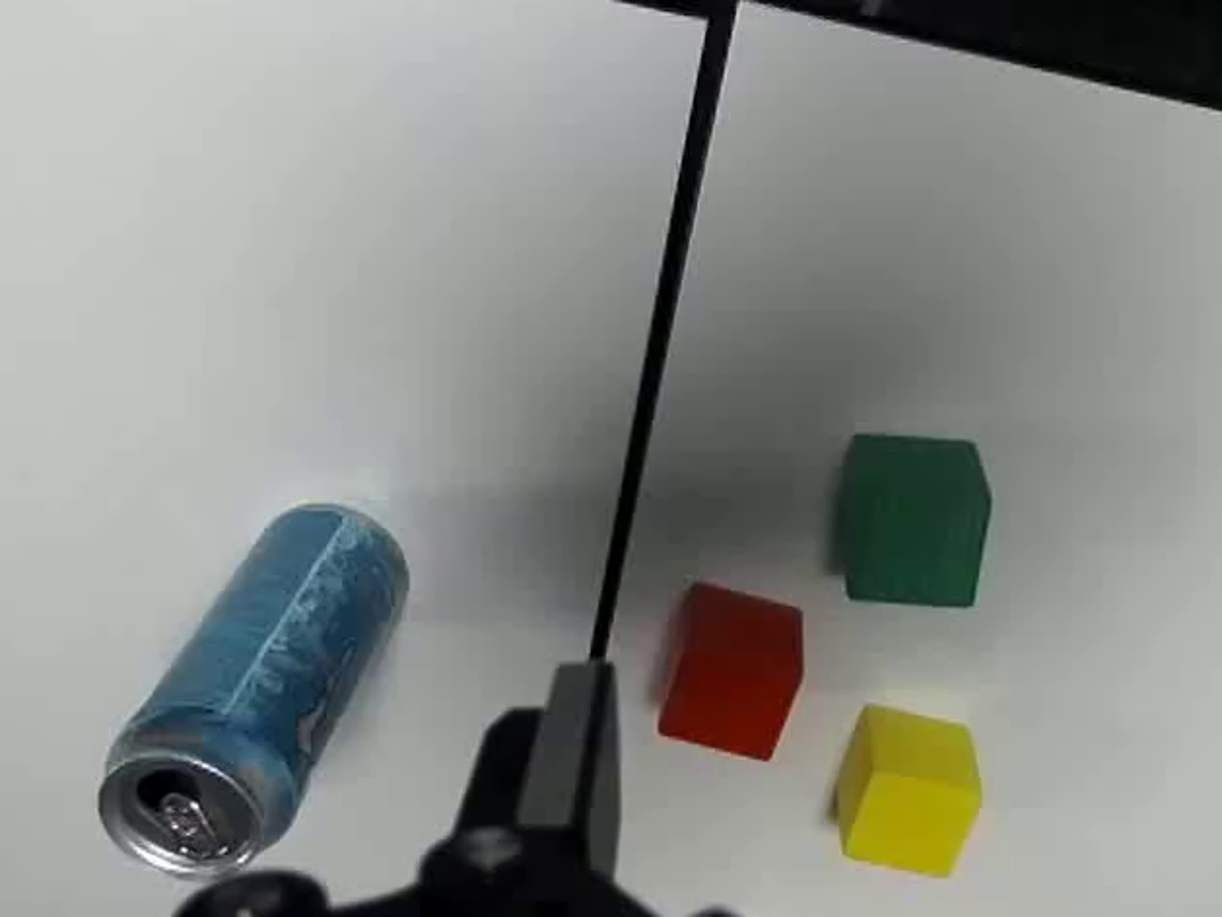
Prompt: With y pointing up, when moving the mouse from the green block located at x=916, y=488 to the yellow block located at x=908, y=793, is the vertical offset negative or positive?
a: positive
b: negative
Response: b: negative

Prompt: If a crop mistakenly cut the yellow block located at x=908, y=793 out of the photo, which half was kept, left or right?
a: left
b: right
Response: a: left

